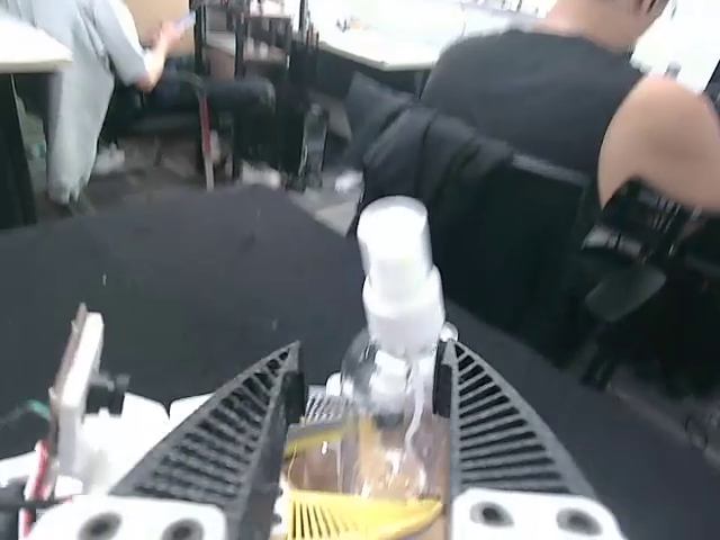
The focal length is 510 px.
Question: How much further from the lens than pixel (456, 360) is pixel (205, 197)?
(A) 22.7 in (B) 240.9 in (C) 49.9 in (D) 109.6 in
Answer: (A) 22.7 in

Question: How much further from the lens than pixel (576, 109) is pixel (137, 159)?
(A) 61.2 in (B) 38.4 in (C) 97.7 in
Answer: (A) 61.2 in

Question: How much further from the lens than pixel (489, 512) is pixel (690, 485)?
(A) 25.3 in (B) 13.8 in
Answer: (B) 13.8 in

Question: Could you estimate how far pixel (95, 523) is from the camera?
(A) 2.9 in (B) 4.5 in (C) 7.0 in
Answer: (A) 2.9 in

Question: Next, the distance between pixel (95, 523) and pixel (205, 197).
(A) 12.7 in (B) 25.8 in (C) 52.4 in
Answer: (B) 25.8 in

